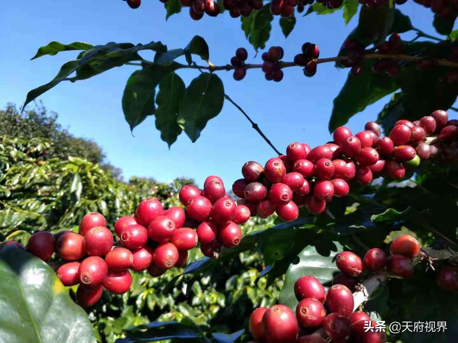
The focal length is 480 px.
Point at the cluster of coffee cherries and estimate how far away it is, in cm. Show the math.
Position in the image: (308, 58)
Endpoints: (307, 76), (308, 42)
Size in pixels = sqrt((308 - 307)^2 + (76 - 42)^2) = 34 px
Real size: about 2.9 cm
Distance from the camera = focal length * real size / size in pixels = 480 * 2.9 / 34 = 40.9 cm
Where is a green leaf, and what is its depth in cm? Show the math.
Position in the image: (169, 107)
Endpoints: (169, 147), (171, 72)
Size in pixels = sqrt((171 - 169)^2 + (147 - 72)^2) = 75 px
Real size: about 7.0 cm
Distance from the camera = focal length * real size / size in pixels = 480 * 7.0 / 75 = 44.8 cm
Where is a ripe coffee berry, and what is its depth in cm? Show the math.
Position in the image: (309, 288)
Endpoints: (294, 284), (325, 294)
Size in pixels = sqrt((325 - 294)^2 + (294 - 284)^2) = 33 px
Real size: about 1.6 cm
Distance from the camera = focal length * real size / size in pixels = 480 * 1.6 / 33 = 23.3 cm
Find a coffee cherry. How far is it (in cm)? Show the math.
Position in the image: (340, 300)
Endpoints: (331, 285), (349, 315)
Size in pixels = sqrt((349 - 331)^2 + (315 - 285)^2) = 35 px
Real size: about 1.6 cm
Distance from the camera = focal length * real size / size in pixels = 480 * 1.6 / 35 = 21.9 cm
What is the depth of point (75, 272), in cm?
23.9
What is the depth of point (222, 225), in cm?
26.1
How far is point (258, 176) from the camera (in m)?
0.286
